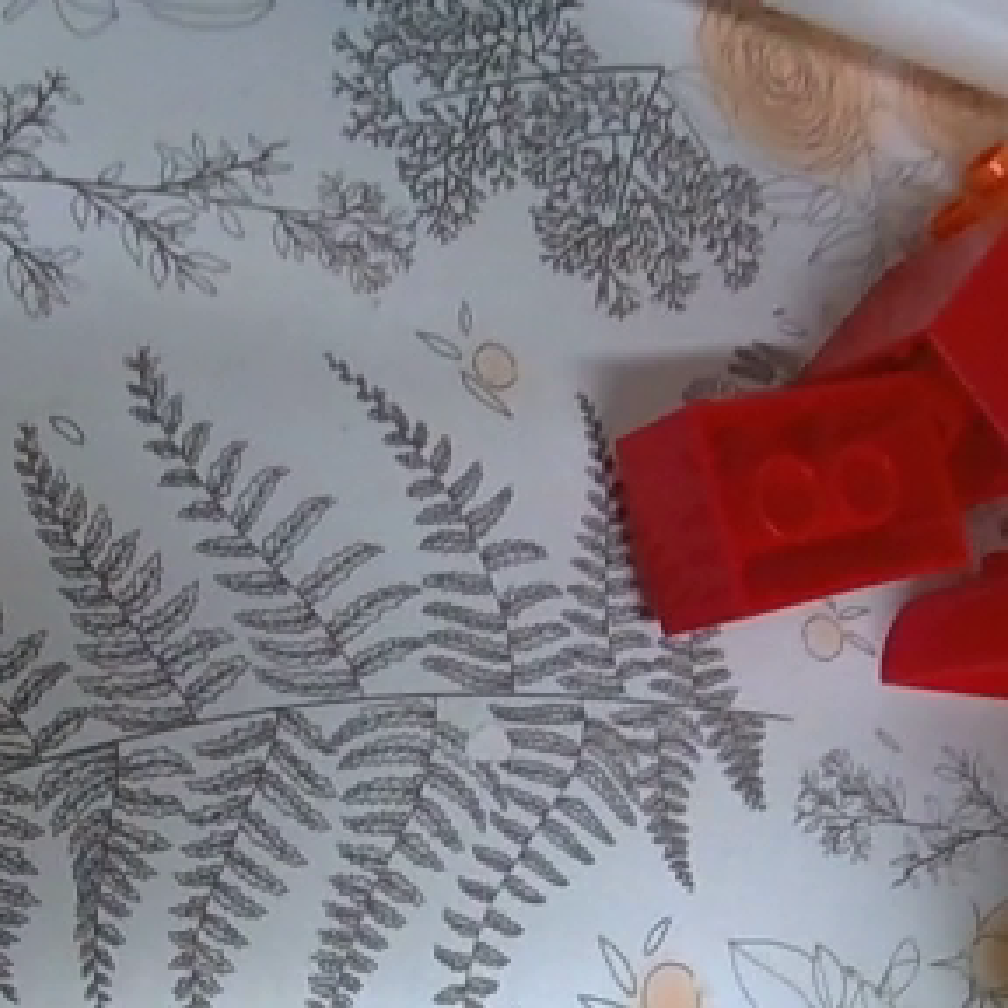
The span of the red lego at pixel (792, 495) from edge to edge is 31 mm.
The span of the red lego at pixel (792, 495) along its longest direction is 52 mm.
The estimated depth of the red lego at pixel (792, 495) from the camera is 202 mm.
